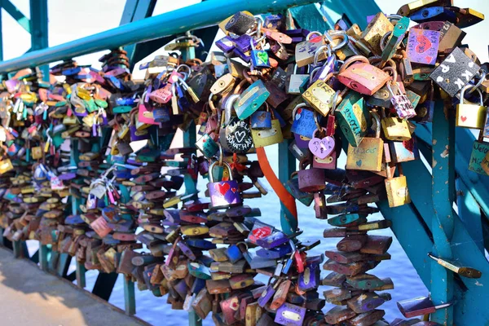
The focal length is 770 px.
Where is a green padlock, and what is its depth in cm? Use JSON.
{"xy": [353, 117], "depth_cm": 108.8}
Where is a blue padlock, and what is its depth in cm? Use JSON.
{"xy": [433, 15], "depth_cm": 110.8}
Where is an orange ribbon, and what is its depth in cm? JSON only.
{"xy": [276, 182], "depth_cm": 134.2}
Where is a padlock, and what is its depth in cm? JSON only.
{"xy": [367, 151], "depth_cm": 111.3}
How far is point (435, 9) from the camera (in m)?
1.105
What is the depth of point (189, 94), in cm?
147.6
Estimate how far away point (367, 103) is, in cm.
110.7
